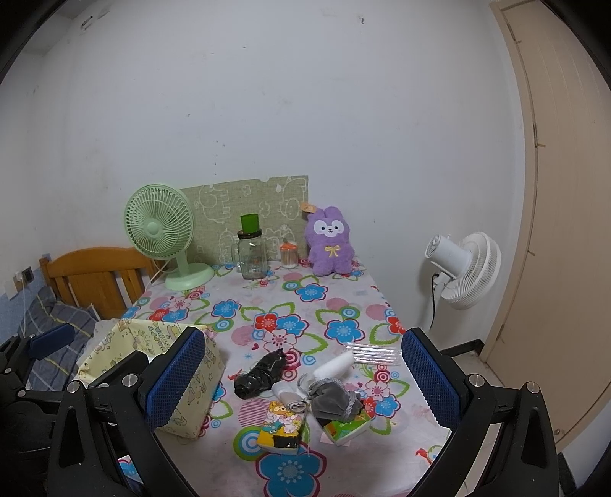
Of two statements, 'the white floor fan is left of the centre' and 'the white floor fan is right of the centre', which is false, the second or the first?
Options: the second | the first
the first
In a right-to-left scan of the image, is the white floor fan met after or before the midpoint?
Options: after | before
before
